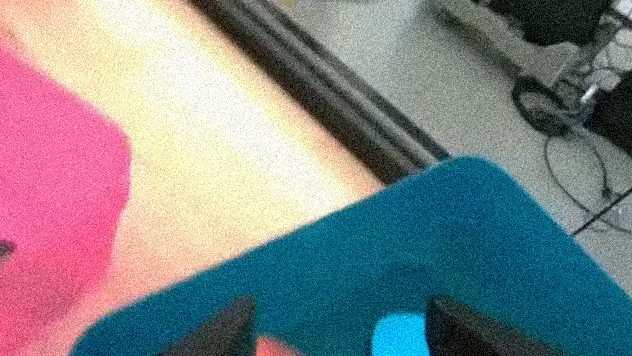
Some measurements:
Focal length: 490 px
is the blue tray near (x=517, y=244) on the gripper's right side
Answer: Yes
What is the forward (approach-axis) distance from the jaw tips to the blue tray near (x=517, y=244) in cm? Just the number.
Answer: 11.2
